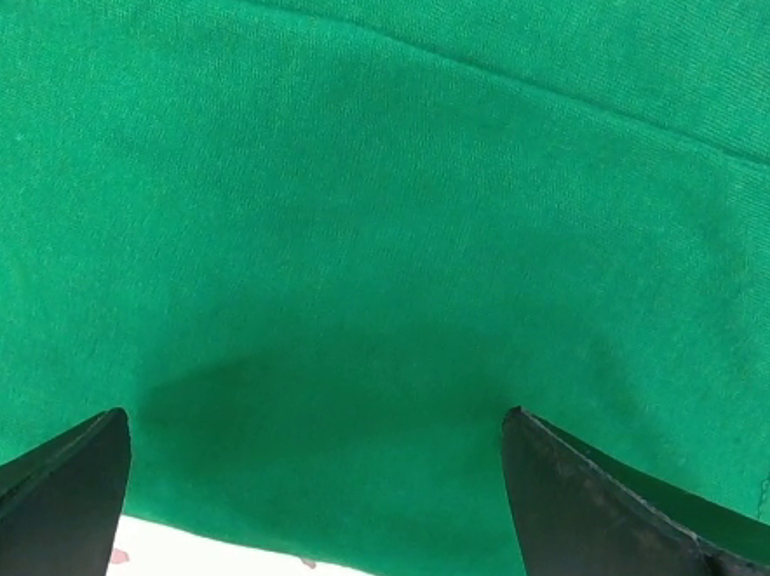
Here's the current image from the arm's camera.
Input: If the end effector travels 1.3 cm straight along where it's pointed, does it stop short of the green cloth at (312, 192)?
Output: Yes
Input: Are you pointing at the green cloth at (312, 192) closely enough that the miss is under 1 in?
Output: No
